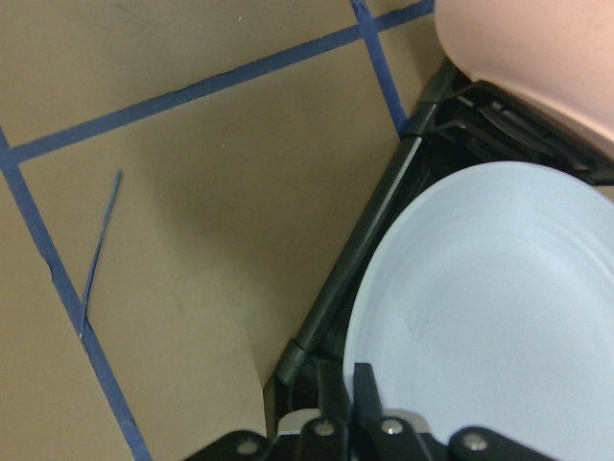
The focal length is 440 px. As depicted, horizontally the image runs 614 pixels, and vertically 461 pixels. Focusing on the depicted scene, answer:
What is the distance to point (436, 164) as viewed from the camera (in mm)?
283

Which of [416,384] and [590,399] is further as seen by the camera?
[590,399]

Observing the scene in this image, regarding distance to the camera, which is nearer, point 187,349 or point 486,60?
point 486,60

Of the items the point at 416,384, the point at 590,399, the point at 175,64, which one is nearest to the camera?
the point at 416,384

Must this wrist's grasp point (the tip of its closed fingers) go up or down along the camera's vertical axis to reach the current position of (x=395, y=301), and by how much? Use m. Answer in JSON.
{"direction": "up", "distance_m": 0.029}

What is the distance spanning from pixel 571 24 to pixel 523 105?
0.080 metres

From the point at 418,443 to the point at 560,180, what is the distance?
0.145 meters

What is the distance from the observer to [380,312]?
0.181m

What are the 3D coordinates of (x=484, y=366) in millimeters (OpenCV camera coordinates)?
(78, 60, 199)

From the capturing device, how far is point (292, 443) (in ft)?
0.368

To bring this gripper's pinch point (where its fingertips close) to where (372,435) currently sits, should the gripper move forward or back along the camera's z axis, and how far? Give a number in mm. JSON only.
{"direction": "back", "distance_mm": 50}

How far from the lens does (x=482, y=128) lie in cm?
25.6

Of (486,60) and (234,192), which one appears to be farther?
(234,192)

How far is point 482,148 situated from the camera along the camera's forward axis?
0.262 meters

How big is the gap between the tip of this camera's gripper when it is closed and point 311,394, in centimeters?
10.8

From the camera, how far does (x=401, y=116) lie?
29.7 centimetres

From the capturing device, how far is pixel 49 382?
0.270 m

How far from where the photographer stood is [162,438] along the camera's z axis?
0.281m

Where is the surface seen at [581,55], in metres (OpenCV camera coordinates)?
(0.092, -0.060, 0.149)

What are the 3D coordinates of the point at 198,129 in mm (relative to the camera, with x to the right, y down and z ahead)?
(-70, -65, 279)

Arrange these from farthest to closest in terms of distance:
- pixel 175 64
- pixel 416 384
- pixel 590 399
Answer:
pixel 175 64 > pixel 590 399 > pixel 416 384

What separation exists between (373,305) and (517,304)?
78 millimetres

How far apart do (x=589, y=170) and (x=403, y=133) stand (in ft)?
0.355

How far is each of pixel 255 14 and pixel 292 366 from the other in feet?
0.726

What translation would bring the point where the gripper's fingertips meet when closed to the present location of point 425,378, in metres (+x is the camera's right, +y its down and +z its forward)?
(0.037, 0.004, 0.028)

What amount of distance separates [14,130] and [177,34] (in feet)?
0.367

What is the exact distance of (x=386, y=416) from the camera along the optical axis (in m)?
0.118
